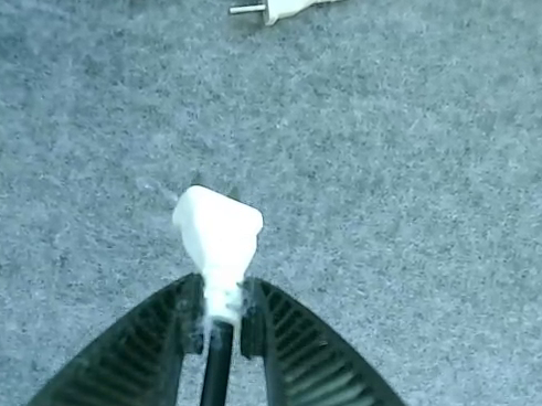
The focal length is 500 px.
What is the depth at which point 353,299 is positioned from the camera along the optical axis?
0.23 metres

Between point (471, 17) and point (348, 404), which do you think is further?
point (471, 17)

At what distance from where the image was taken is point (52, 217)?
0.21 meters

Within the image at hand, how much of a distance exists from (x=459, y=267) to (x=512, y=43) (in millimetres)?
103

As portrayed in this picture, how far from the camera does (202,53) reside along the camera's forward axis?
8.12 inches

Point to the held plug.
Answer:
(218, 232)

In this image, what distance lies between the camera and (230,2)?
0.20m

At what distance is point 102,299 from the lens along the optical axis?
8.61 inches

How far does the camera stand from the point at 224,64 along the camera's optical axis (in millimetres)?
208

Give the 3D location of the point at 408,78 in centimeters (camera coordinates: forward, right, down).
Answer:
(22.0, 6.0, -5.4)

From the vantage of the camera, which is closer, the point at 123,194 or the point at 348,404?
the point at 348,404

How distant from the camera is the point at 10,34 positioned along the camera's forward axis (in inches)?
7.68

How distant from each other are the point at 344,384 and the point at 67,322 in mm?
165

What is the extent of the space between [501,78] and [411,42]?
0.04 metres

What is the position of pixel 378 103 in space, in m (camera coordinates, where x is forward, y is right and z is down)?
(0.220, 0.047, -0.044)

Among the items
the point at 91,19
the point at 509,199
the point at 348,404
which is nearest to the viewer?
the point at 348,404

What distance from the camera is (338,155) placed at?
221mm

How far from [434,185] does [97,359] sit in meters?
0.18
